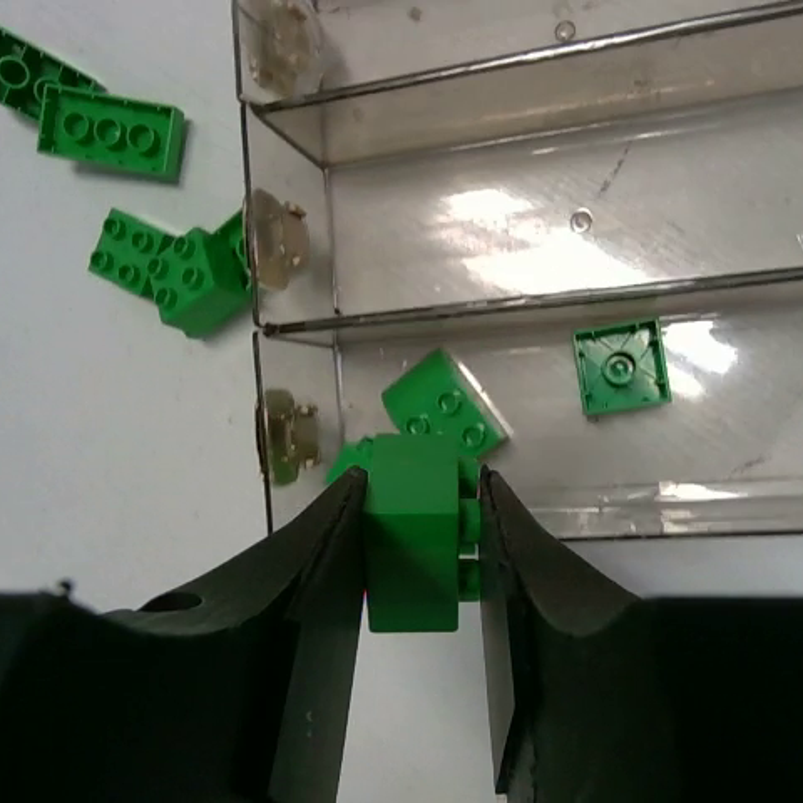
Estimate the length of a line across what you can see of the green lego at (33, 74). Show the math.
Real size ≈ 3.1 cm
Edges: (14, 110), (46, 53)
Size in the image = √((46 - 14)² + (110 - 53)²) = 65 px
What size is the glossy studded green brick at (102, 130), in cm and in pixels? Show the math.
Real size ≈ 6.8 cm
Edges: (41, 119), (182, 146)
Size in the image = √((182 - 41)² + (146 - 119)²) = 144 px
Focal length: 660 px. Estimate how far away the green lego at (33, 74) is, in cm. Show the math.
Distance = focal length × real size / size in the image = 660 × 3.1 / 65 = 31.5 cm
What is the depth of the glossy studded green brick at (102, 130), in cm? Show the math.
Distance = focal length × real size / size in the image = 660 × 6.8 / 144 = 31.2 cm
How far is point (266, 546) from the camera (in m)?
0.098
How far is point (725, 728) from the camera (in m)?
0.030
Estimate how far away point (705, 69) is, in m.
0.225
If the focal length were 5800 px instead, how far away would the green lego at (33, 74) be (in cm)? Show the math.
Distance = focal length × real size / size in the image = 5800 × 3.1 / 65 = 276.6 cm
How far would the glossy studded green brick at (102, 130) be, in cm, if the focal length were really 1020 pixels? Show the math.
Distance = focal length × real size / size in the image = 1020 × 6.8 / 144 = 48.2 cm
